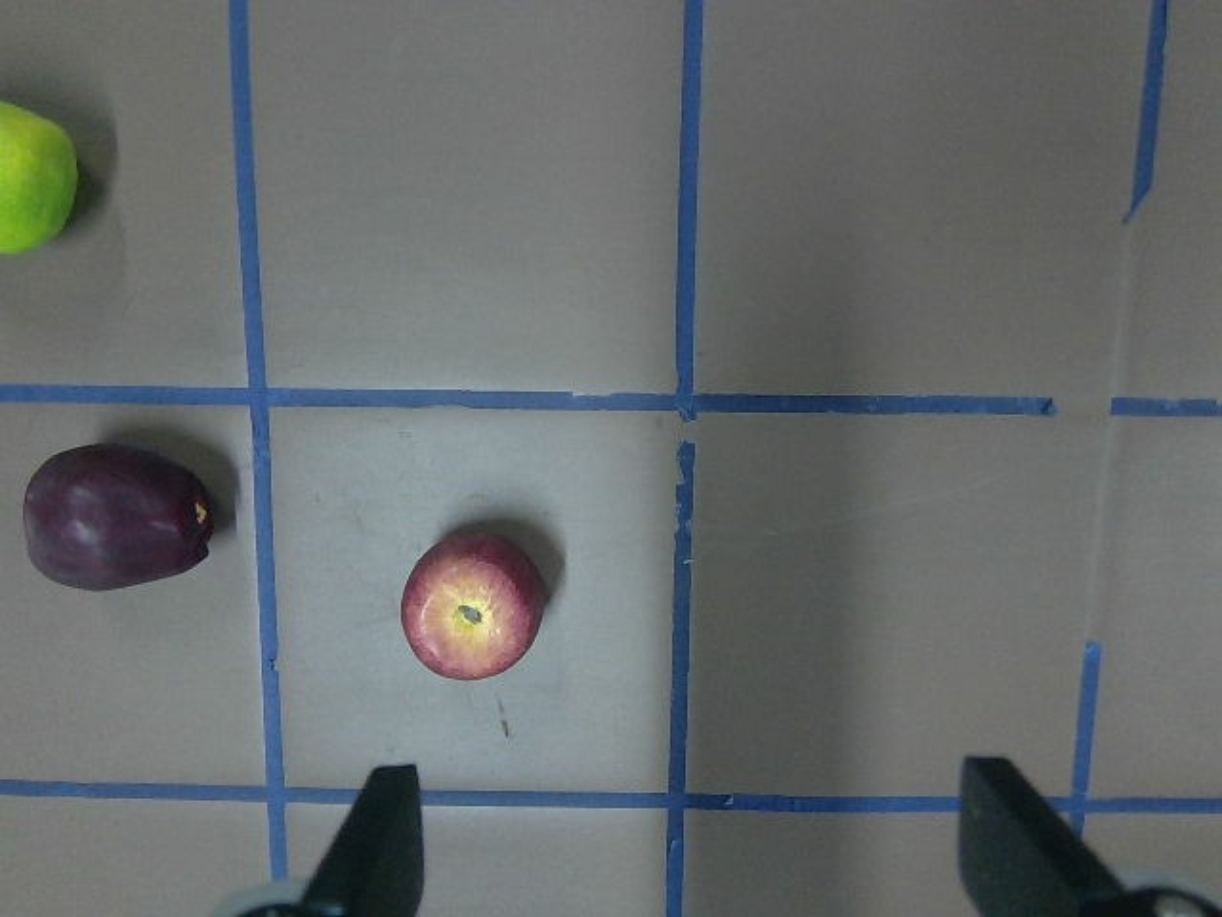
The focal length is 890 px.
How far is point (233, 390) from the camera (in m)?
0.497
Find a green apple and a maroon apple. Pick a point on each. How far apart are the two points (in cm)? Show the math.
Green apple: pixel (29, 176), depth ≈ 42.3 cm
Maroon apple: pixel (472, 606), depth ≈ 45.3 cm
Difference across the image ≈ 29.6 cm
Depth difference = 45.3 − 42.3 = 3.0 cm
Distance = √(difference across the image² + depth difference²) = √(29.6² + 3.0²) = 29.8 cm
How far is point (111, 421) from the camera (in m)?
0.501
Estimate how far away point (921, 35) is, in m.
0.463
